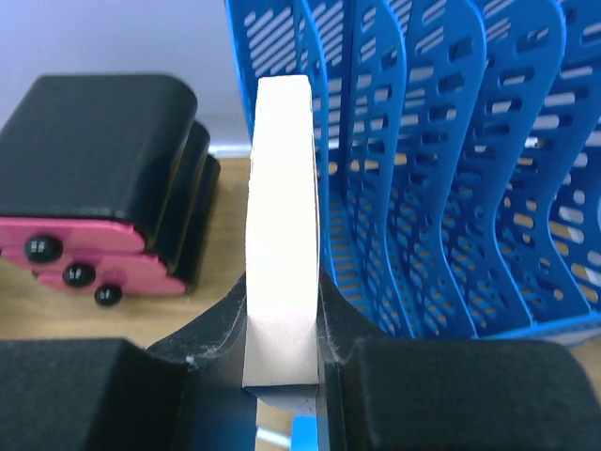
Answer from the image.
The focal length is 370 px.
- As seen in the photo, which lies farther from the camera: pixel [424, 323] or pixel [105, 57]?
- Pixel [105, 57]
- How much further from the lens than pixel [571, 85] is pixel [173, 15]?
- 13.7 centimetres
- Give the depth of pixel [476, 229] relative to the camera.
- 36.4 centimetres
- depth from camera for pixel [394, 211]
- 42.5 centimetres
